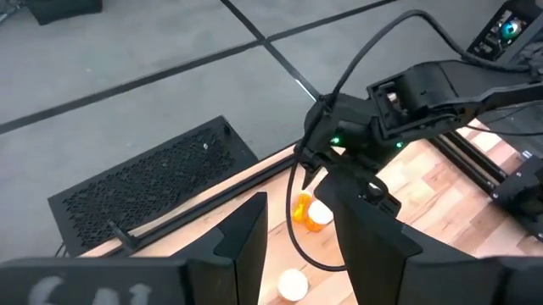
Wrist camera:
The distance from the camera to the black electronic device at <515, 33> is 199.0 cm.
